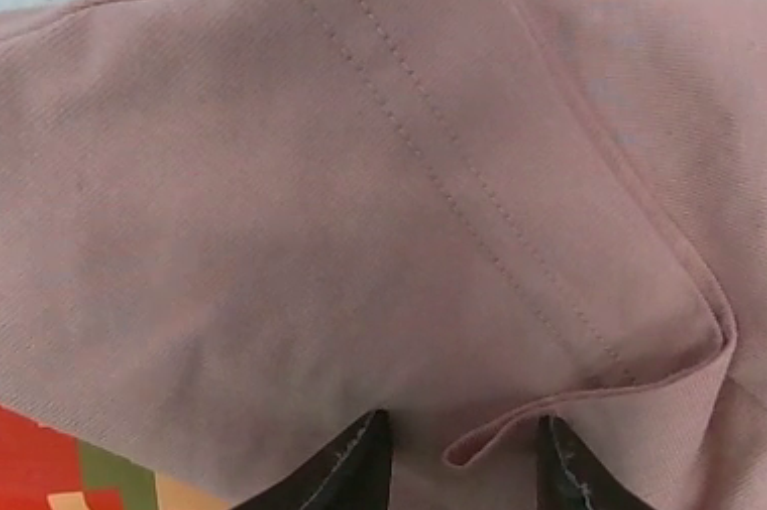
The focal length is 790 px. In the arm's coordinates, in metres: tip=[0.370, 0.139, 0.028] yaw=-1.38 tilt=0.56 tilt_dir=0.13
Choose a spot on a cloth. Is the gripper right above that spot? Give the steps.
Cloth: pixel (515, 257)
Where the gripper would land: (461, 436)
Error right in the picture ≈ 0.009 m
Error up in the picture ≈ 0.035 m
Picture right, in the arm's axes = (cos(yaw), sin(yaw)) = (cos(-1.38), sin(-1.38)) = (0.190, -0.982)
Picture up, in the arm's axes = (-sin(yaw), cos(yaw)) = (0.982, 0.190)
Move = error right × picture right + error up × picture up = 0.009 × (0.190, -0.982) + 0.035 × (0.982, 0.190) = (0.036, -0.002) m
Goal = tip + move = (0.370, 0.139) + (0.036, -0.002) = (0.406, 0.137) m
Distance to move = √(0.036² + (-0.002)²) = 0.036 m
Lined up (within 0.02 m)? 0.036 ≥ 0.02, so no
